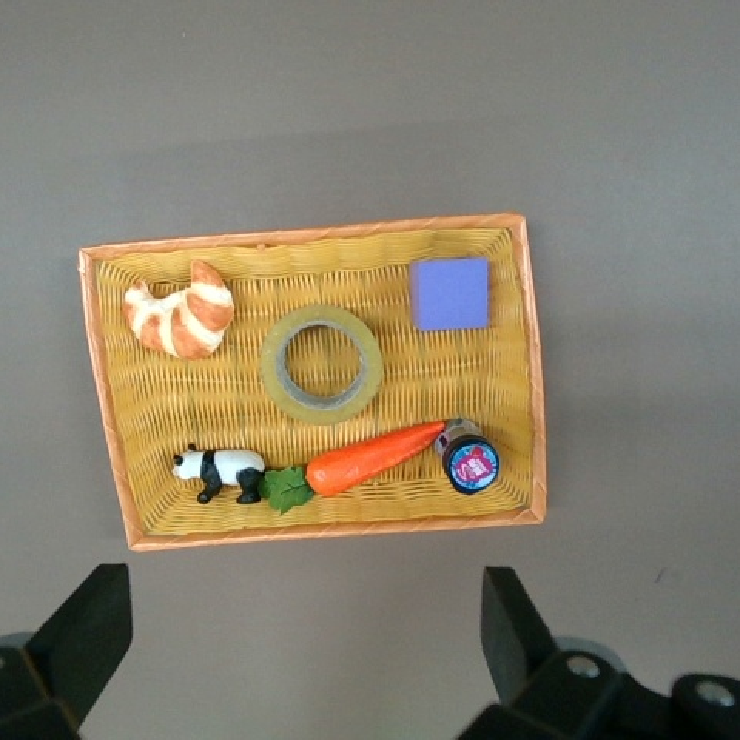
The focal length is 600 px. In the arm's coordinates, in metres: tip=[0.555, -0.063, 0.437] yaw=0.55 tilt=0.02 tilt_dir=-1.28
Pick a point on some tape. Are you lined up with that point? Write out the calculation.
Tape: at (316, 409)
Spot straight below the gripper: (337, 390)
Error right in the picture ≈ -0.017 m
Error up in the picture ≈ -0.011 m
Picture right, in the arm's axes = (cos(yaw), sin(yaw)) = (cos(0.55), sin(0.55)) = (0.853, 0.523)
Picture up, in the arm's axes = (-sin(yaw), cos(yaw)) = (-0.523, 0.853)
Move = error right × picture right + error up × picture up = -0.017 × (0.853, 0.523) + (-0.011) × (-0.523, 0.853) = (-0.009, -0.018) m
Target = tip + move = (0.555, -0.063) + (-0.009, -0.018) = (0.546, -0.081) m
Length of the move = √((-0.009)² + (-0.018)²) = 0.02012 m
Lined up (within 0.02 m)? 0.02012 ≥ 0.02, so no
